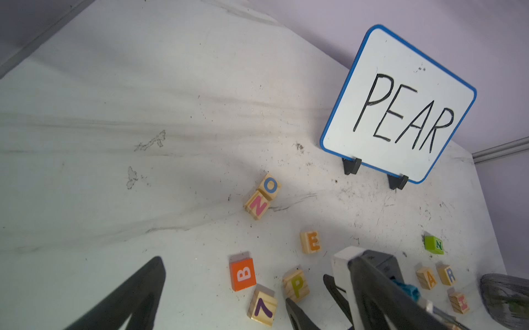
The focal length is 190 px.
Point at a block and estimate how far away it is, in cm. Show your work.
Pixel: (241, 268)
Opposite edges: (230, 276), (254, 272)
Size in pixels = √((254 − 230)² + (276 − 272)²) = 24 px
Physical size ≈ 3.1 cm
Depth = focal length × physical size / size in pixels = 190 × 3.1 / 24 = 24.5 cm
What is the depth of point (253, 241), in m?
0.272
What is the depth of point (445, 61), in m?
0.489
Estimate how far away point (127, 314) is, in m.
0.067
